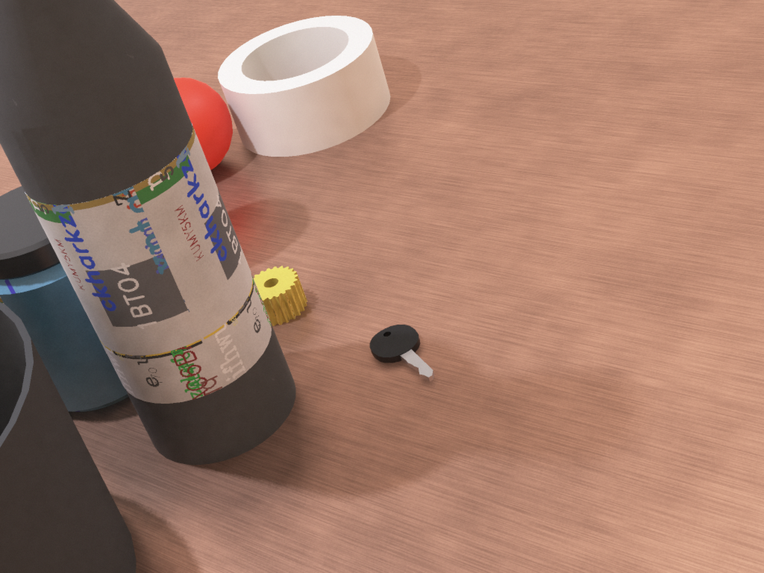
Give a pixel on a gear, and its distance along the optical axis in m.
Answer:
(281, 294), 0.631 m

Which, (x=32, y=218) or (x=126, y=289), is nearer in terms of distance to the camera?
(x=126, y=289)

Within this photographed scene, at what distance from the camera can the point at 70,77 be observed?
455 millimetres

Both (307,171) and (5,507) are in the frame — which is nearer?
(5,507)

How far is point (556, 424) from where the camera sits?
52.4cm

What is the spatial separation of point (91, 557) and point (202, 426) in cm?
9.3

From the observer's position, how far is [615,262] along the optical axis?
60.7 centimetres

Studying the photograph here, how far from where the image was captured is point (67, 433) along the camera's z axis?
1.565 feet

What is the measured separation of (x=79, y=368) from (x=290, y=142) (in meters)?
0.249

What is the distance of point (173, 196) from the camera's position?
0.492 metres

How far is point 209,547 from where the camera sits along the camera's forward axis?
519mm

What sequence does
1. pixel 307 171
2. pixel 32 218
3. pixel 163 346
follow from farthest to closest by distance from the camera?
pixel 307 171
pixel 32 218
pixel 163 346

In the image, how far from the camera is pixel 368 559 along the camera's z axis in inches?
19.27

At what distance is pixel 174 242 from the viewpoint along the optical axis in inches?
19.63

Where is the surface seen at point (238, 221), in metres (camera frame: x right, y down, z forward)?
(-0.089, -0.040, 0.739)

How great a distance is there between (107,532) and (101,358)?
0.416 ft

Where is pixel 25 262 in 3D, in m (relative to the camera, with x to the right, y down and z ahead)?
(-0.169, -0.011, 0.564)

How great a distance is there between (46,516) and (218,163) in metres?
0.387
